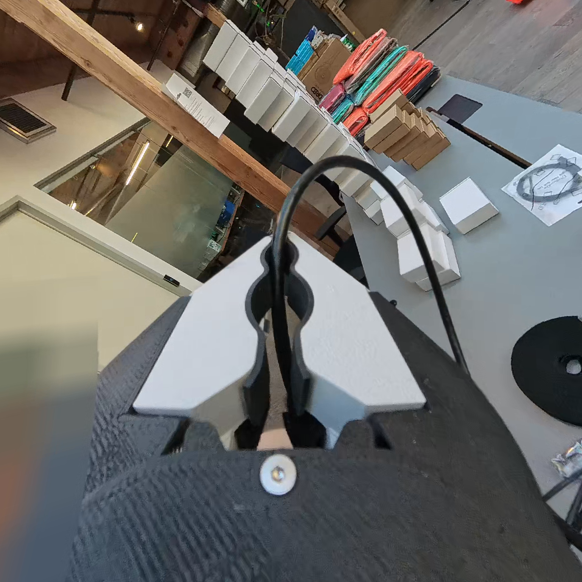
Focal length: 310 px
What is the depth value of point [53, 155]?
2.60 meters
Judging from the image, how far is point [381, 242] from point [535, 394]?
0.75 meters
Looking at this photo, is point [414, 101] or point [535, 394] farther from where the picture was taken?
point [414, 101]
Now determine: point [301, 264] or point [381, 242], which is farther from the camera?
point [381, 242]
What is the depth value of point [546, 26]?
2.13 meters
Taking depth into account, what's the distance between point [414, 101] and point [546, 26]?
1.68 meters
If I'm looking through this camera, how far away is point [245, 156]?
2.08 meters
